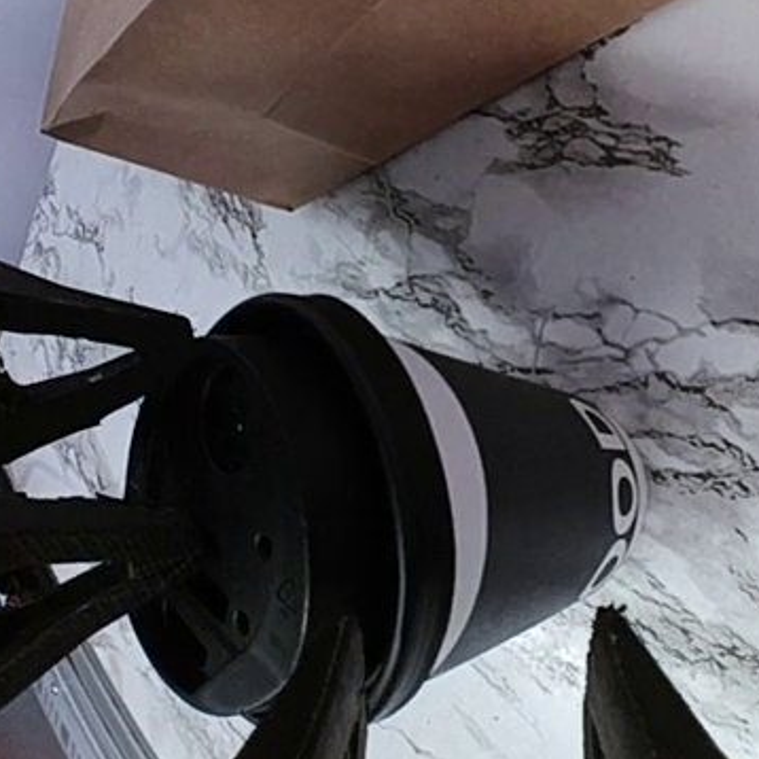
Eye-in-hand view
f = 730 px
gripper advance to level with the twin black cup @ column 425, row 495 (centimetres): 3
